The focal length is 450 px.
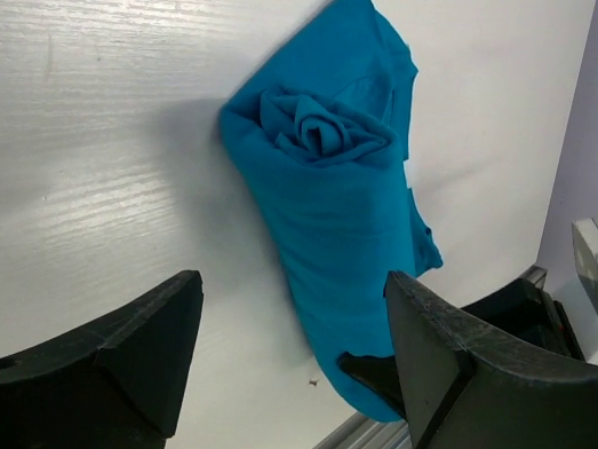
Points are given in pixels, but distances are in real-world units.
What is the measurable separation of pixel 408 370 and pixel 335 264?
0.139 meters

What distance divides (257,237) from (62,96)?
0.125m

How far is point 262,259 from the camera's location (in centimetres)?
26.8

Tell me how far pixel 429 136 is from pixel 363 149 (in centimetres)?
16.7

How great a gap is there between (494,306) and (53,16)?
0.852 feet

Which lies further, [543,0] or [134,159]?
[543,0]

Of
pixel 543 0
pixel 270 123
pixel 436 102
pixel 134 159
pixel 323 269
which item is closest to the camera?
pixel 134 159

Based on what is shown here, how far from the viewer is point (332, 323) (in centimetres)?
27.9

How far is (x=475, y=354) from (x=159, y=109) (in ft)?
0.549

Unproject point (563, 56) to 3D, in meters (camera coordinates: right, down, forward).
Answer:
(0.329, -0.208, 0.545)

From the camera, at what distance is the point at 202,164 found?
22.0 centimetres

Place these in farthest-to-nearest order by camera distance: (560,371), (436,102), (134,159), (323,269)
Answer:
(436,102) → (323,269) → (134,159) → (560,371)

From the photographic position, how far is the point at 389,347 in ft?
0.925

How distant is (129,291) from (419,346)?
0.151 meters

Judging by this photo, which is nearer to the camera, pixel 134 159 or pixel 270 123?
pixel 134 159

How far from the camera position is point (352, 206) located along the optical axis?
0.233 meters

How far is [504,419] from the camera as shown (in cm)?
5.9

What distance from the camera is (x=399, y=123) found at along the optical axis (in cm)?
31.9

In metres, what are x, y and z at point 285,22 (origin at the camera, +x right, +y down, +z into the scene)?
(-0.007, -0.104, 0.231)

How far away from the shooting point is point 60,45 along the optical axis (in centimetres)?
16.4

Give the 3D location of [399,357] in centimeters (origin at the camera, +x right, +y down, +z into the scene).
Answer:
(2.9, 3.9, 12.9)

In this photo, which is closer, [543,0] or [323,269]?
[323,269]

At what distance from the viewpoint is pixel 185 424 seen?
0.259 m
